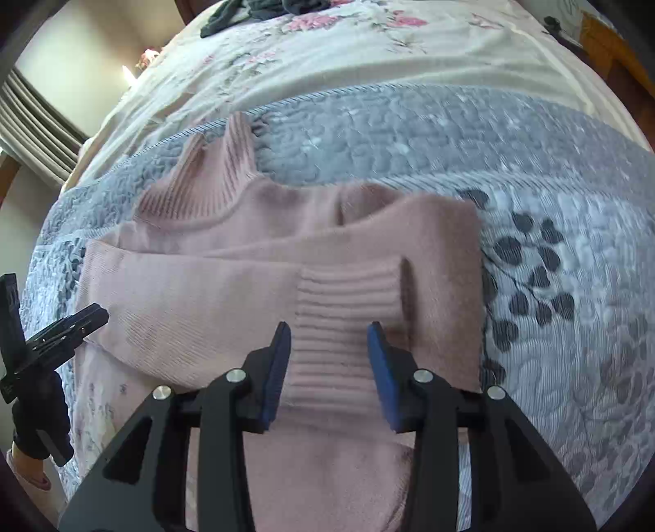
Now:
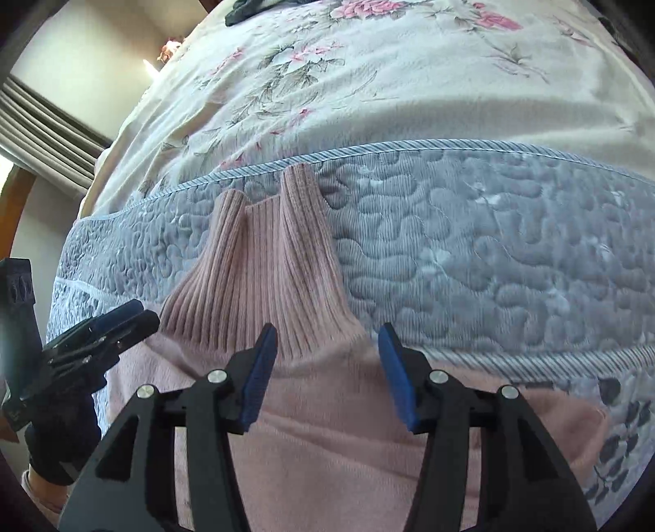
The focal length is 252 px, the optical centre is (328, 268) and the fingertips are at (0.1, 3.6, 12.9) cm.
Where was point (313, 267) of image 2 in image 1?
[240, 159]
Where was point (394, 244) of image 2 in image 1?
[290, 143]
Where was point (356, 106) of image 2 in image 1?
[279, 81]
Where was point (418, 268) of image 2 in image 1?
[301, 149]
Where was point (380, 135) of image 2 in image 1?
[292, 95]
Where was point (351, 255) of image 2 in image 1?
[264, 154]
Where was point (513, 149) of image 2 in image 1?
[373, 87]
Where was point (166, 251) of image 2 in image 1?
[143, 184]
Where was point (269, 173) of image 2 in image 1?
[222, 126]
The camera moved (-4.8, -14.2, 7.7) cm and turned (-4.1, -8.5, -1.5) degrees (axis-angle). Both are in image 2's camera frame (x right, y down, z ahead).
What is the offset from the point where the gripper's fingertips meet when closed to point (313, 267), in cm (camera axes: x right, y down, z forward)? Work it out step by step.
Match in image 1: (240, 159)
Lens distortion: too large to triangulate
Depth ≈ 17.4 cm
Right of the camera = (x - centre x) · depth / focal length = (313 - 328) · 17.4 / 252 = -1.0 cm
Down from the camera = (y - centre y) · depth / focal length = (267 - 268) · 17.4 / 252 = -0.1 cm
From the fingertips = (right, down, depth) - fingertips = (-1.0, -0.1, 17.4) - (0.1, 3.6, 12.9) = (-1.1, -3.7, 4.5) cm
Would the fingertips close on that exact spot? no
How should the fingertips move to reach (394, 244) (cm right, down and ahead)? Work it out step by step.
Match in image 1: (290, 143)
Lens distortion: too large to triangulate
Depth ≈ 17.0 cm
Right of the camera ≈ 4.6 cm
Down from the camera ≈ -1.7 cm
From the fingertips = (right, down, depth) - fingertips = (4.6, -1.7, 17.0) - (0.1, 3.6, 12.9) = (4.5, -5.3, 4.1) cm
Would the fingertips close on that exact spot? no
